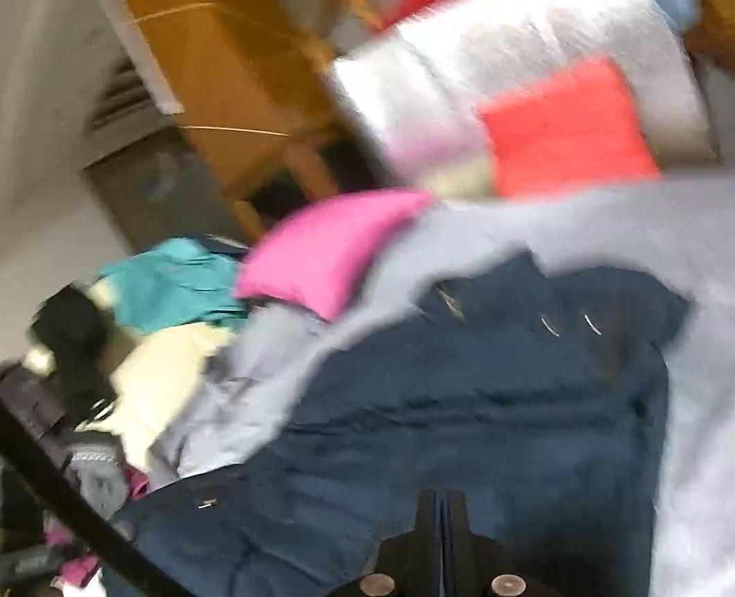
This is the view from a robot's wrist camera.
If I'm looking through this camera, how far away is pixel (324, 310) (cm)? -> Depth: 83.0 cm.
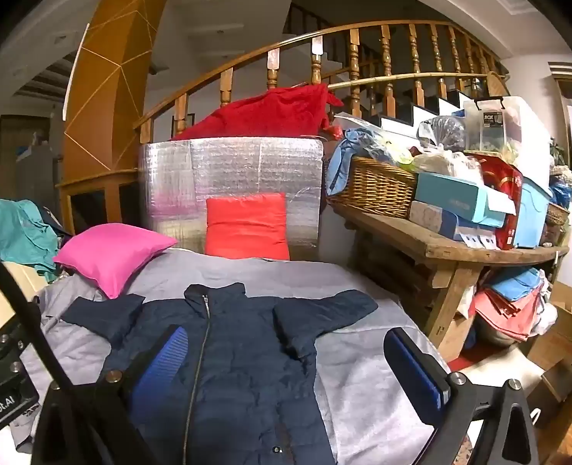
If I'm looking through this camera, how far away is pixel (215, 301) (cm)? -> Depth: 60.7 cm.
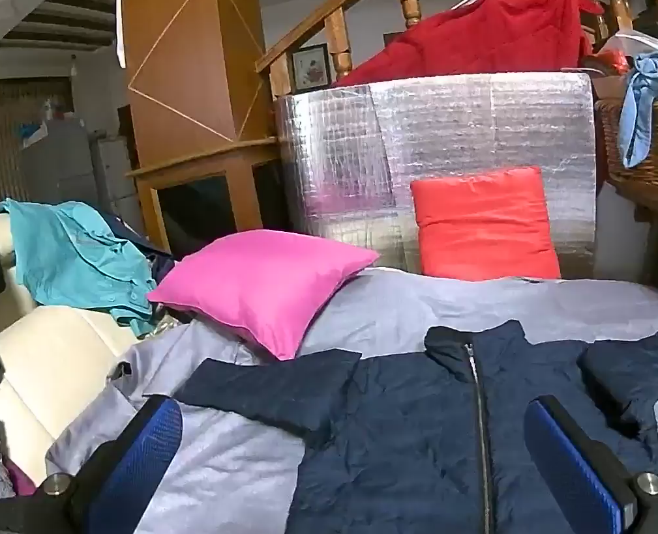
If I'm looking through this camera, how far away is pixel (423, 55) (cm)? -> Depth: 107.7 cm.
